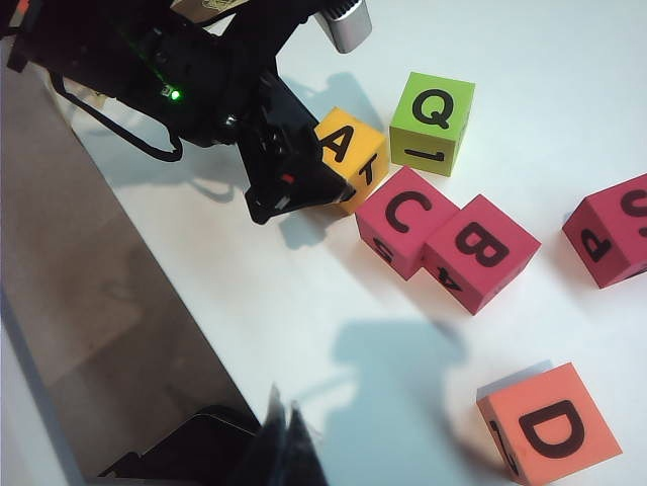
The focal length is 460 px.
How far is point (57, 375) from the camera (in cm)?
117.4
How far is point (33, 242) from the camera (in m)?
1.331
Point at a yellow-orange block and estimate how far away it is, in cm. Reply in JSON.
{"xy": [354, 146], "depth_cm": 33.8}
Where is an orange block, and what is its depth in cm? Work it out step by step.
Location: (549, 430)
Edge pixels: (498, 447), (595, 407)
Size in pixels = √((595 - 498)² + (447 - 407)²) = 105 px
Real size ≈ 6.0 cm
Depth = focal length · real size / size in pixels = 460 · 6.0 / 105 = 26.3 cm
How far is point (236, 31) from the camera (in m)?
0.252
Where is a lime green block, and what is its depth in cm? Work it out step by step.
Location: (432, 113)
Edge pixels: (394, 113), (463, 130)
Size in pixels = √((463 - 394)² + (130 - 113)²) = 71 px
Real size ≈ 5.2 cm
Depth = focal length · real size / size in pixels = 460 · 5.2 / 71 = 33.7 cm
